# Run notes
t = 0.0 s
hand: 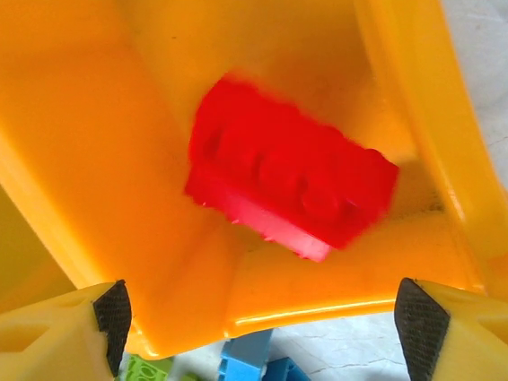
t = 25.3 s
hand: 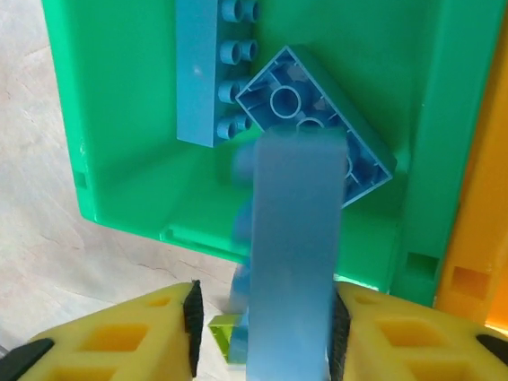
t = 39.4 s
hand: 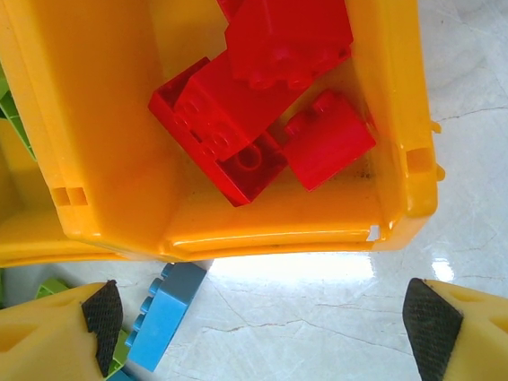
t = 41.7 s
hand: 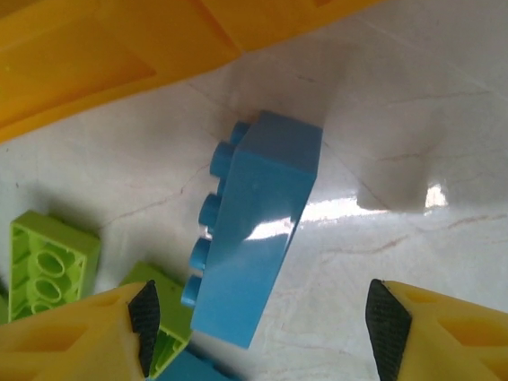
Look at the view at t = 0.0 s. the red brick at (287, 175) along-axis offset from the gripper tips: 3.0 cm.
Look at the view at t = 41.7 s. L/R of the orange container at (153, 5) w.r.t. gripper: Left.
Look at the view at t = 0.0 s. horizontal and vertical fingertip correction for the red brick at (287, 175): Right: 0.8 cm, up: 2.1 cm.
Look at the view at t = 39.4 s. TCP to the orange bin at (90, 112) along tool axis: 5.6 cm.
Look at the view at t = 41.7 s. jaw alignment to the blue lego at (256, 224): Left: 0.1 cm, up: 2.2 cm.
